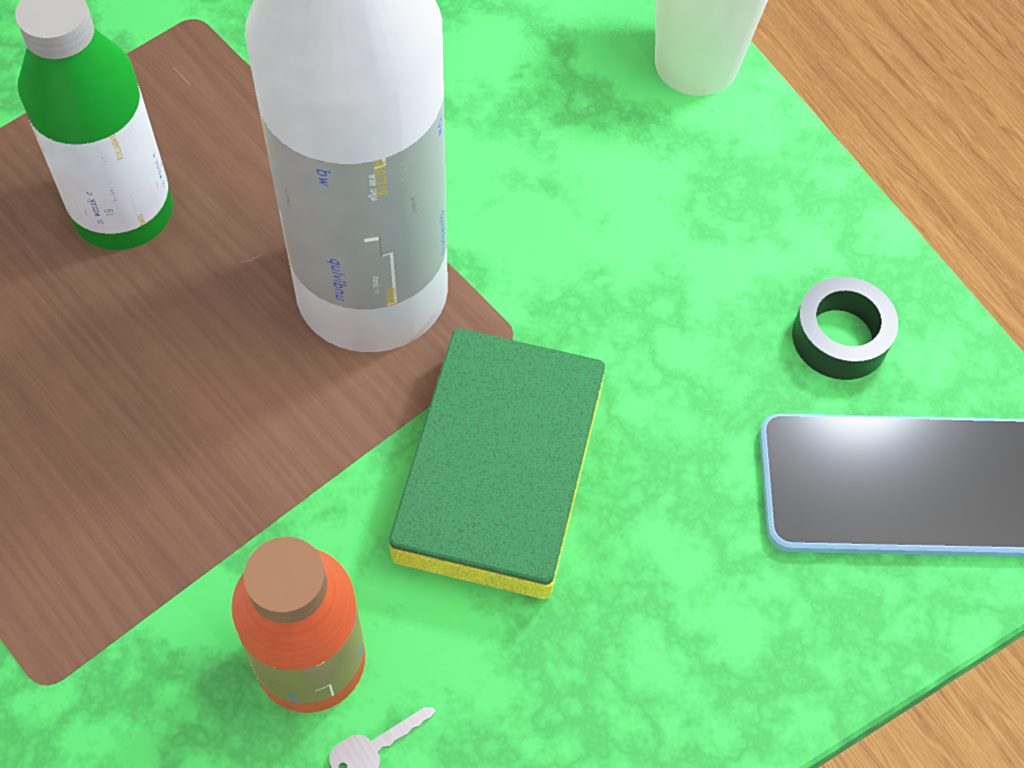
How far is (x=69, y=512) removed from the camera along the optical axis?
65.4 cm

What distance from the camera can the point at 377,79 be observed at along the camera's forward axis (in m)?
0.533

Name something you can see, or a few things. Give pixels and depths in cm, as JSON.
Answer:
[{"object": "sponge", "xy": [498, 463], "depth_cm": 64.5}]

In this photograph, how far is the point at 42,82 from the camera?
625 mm

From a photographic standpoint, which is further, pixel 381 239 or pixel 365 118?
pixel 381 239

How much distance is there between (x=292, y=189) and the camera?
1.960 feet

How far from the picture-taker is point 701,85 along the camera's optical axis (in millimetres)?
773

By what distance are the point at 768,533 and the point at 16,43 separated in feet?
1.588

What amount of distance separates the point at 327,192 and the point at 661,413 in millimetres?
202

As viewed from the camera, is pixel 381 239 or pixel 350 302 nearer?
pixel 381 239

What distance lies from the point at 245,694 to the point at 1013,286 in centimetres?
131.4

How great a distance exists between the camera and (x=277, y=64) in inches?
21.01

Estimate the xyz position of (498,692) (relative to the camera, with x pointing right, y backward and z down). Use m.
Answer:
(-0.006, -0.620, 0.134)

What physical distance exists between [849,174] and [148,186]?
362mm

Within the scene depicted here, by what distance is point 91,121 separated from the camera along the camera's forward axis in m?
0.637

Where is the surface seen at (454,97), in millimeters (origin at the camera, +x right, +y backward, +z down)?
(-31, -777, -156)

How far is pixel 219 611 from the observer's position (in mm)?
634

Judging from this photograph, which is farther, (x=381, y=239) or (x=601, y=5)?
(x=601, y=5)
